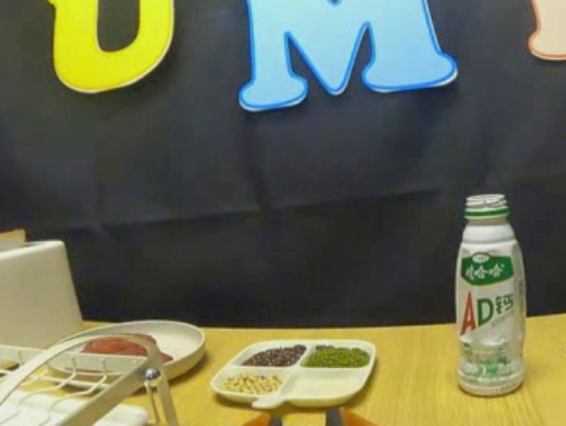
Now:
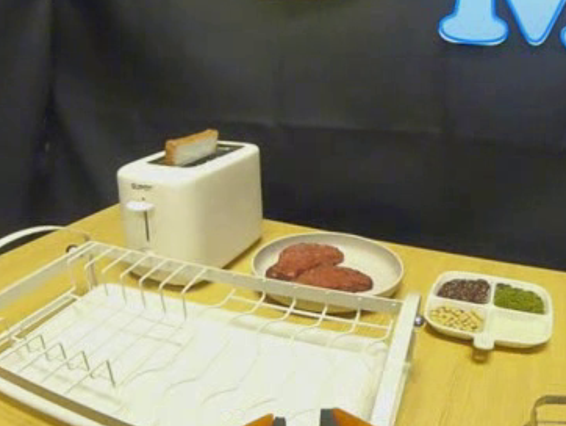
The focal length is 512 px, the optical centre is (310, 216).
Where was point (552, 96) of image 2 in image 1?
[368, 142]
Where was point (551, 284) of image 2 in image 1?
[384, 338]
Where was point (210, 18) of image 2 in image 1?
[36, 130]
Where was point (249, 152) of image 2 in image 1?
[52, 245]
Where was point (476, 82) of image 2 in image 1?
[287, 146]
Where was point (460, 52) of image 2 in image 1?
[265, 119]
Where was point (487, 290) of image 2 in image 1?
[301, 354]
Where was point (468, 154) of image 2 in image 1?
[289, 221]
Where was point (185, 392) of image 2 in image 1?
out of view
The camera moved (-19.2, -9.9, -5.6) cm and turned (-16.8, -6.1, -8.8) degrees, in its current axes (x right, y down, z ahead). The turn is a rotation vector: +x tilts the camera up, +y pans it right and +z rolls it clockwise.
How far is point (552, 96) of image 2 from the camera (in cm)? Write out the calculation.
Same point in image 1: (368, 142)
Lens distortion: too large to triangulate
Estimated depth ≈ 73.4 cm
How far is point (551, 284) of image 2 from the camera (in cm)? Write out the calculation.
Same point in image 1: (384, 338)
Lens distortion: too large to triangulate
Estimated depth ≈ 67.9 cm
